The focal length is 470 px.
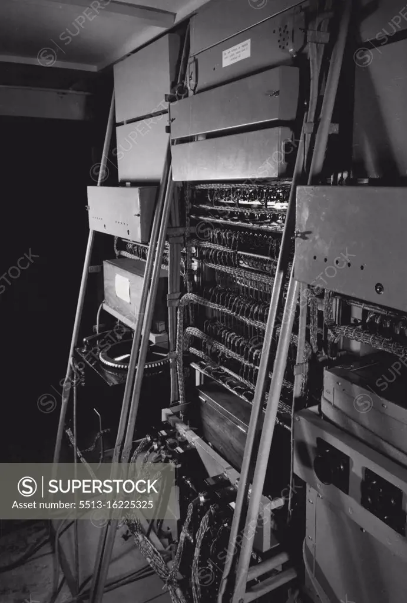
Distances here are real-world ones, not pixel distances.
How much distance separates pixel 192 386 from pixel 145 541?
0.79 m

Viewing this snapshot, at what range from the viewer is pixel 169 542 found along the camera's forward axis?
8.03ft

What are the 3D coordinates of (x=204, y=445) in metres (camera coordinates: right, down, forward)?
(0.00, 0.67, 2.18)

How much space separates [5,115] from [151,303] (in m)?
1.71

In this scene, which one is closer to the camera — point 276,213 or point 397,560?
point 397,560

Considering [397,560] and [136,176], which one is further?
[136,176]

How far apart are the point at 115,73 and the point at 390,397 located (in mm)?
2297

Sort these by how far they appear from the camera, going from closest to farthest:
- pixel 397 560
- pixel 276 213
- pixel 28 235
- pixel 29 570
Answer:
pixel 397 560, pixel 276 213, pixel 29 570, pixel 28 235

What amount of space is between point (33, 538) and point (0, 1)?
287 centimetres

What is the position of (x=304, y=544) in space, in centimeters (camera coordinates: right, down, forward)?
(33, 79, 152)

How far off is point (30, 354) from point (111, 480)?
5.43ft

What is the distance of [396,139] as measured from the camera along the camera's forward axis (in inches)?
47.5

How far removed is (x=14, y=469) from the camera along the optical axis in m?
3.36

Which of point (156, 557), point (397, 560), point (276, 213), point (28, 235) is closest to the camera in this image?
point (397, 560)

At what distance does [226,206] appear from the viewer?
6.75ft

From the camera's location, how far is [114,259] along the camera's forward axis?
3.02 metres

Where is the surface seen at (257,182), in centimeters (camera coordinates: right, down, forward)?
(21, -46, 180)

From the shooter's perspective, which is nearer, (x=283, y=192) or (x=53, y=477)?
(x=283, y=192)

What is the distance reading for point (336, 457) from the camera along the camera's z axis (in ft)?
4.22

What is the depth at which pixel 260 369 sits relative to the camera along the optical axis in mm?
1457

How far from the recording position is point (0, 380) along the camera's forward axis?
3.55m

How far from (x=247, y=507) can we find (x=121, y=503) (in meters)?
0.99

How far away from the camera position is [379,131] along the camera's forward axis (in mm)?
1257
